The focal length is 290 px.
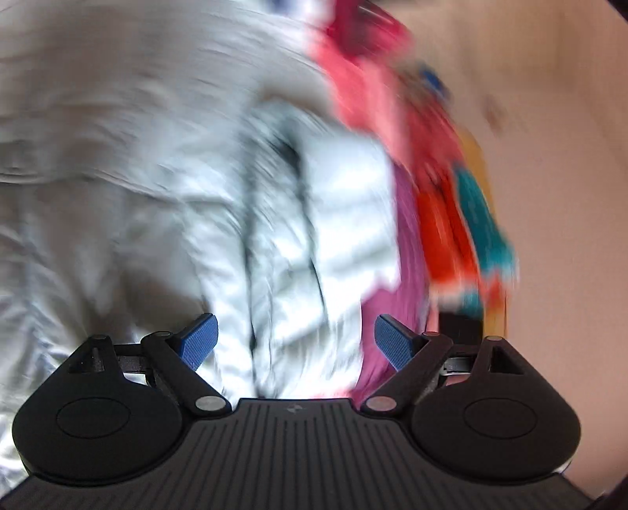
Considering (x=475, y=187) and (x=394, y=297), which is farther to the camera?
(x=475, y=187)

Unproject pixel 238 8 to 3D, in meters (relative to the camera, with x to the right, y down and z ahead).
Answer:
(-0.050, -0.195, 0.170)

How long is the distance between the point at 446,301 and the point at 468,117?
1709mm

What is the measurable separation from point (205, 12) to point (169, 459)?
228mm

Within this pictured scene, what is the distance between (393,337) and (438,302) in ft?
4.127

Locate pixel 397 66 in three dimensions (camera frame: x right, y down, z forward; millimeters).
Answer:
(884, -1693, 2179)

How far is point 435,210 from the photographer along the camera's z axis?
1.270m

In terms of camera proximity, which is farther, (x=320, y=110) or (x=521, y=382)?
(x=320, y=110)

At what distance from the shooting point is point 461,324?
1.169 m

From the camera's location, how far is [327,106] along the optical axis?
0.313m

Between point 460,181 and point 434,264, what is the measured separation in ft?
1.512

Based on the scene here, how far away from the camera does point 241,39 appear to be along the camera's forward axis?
0.584 ft

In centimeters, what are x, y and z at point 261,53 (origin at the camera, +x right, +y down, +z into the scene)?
(-3.2, -16.4, 20.1)

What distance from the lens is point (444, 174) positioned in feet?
4.359

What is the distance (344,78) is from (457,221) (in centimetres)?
96.2

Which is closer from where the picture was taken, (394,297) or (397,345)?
(397,345)

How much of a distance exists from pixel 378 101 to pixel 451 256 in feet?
2.422

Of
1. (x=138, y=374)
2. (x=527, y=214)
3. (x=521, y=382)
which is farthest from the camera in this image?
(x=527, y=214)

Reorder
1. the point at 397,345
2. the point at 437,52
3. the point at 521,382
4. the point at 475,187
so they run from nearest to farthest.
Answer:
the point at 521,382 → the point at 397,345 → the point at 475,187 → the point at 437,52

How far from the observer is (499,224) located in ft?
5.234

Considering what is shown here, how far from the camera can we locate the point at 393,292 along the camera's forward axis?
1.407 feet

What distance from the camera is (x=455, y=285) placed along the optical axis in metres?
1.129

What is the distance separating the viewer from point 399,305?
44.3cm
